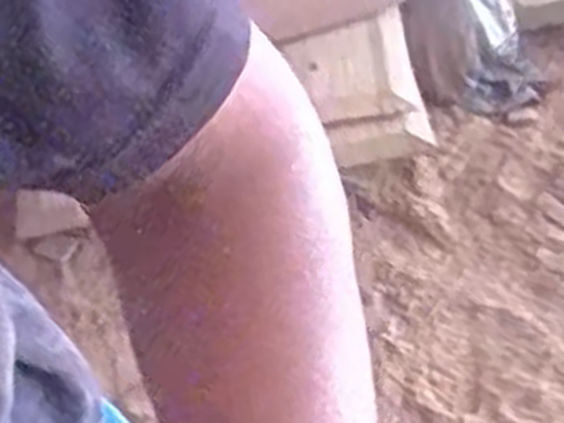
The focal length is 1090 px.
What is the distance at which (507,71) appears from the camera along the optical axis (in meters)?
1.60

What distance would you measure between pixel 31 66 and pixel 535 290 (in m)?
1.22

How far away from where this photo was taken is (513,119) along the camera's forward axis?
5.274 feet

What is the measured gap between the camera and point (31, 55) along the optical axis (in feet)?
0.91

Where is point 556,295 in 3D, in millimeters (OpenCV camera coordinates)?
(362, 111, 1415)

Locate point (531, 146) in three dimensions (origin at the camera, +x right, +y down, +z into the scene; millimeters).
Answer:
(368, -96, 1585)

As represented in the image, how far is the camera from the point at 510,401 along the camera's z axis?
132.2cm

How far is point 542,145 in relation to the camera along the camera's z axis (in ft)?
5.20

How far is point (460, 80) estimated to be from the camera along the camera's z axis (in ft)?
5.35

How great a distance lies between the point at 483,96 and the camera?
161.9cm

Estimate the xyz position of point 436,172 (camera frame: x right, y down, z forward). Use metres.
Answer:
(0.230, -0.058, 1.608)

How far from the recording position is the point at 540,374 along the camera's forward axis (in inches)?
52.32

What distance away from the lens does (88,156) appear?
299 millimetres
